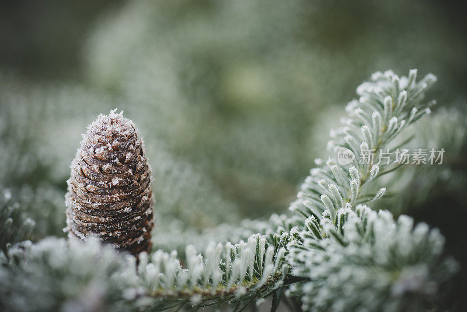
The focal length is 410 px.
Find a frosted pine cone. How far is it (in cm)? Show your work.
Position in the image: (111, 186)
Opposite edges: (104, 115), (116, 247)
Span in the image = sqrt((116 - 104)**2 + (247 - 115)**2) = 133 px
Physical span ~ 7.2 cm
Depth = focal length * physical span / span in the image = 410 * 7.2 / 133 = 22.2 cm
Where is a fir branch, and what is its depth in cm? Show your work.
Position in the image: (362, 139)
Opposite edges: (307, 217), (415, 70)
Span in the image = sqrt((415 - 307)**2 + (217 - 70)**2) = 182 px
Physical span ~ 10.4 cm
Depth = focal length * physical span / span in the image = 410 * 10.4 / 182 = 23.4 cm
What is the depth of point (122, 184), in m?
0.221
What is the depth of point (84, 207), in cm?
22.3
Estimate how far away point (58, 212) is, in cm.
30.1
